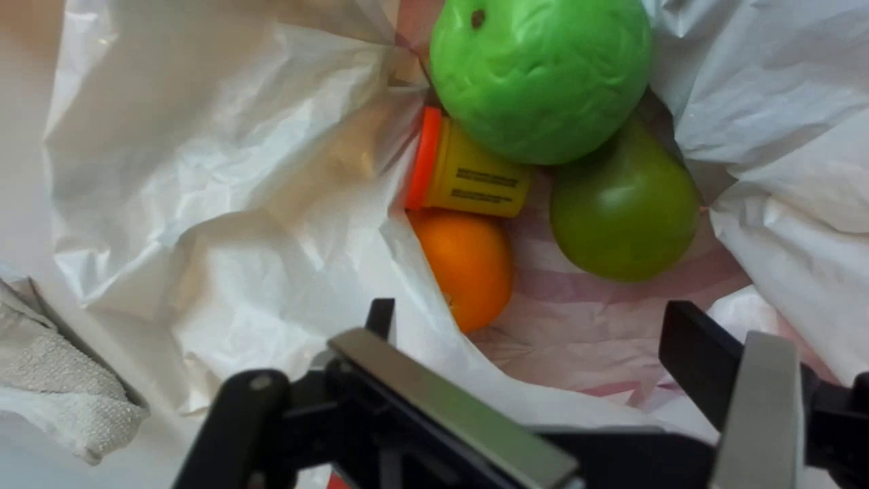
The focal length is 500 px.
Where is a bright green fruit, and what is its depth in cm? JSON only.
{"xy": [544, 75], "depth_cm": 16.3}
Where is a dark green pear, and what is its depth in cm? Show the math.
Position in the image: (625, 210)
Edges: (562, 252), (684, 166)
Size in pixels = sqrt((684 - 562)**2 + (252 - 166)**2) = 149 px
Real size ~ 6.5 cm
Depth = focal length * real size / size in pixels = 500 * 6.5 / 149 = 21.8 cm
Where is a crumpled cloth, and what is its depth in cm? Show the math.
Position in the image: (60, 386)
Edges: (11, 412), (77, 348)
Size in pixels = sqrt((77 - 11)**2 + (412 - 348)**2) = 92 px
Real size ~ 7.9 cm
Depth = focal length * real size / size in pixels = 500 * 7.9 / 92 = 42.9 cm
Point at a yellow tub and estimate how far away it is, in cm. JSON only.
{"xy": [476, 176], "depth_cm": 22.7}
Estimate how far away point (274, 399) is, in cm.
9.8
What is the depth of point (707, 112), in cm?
18.8
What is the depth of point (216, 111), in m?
0.19
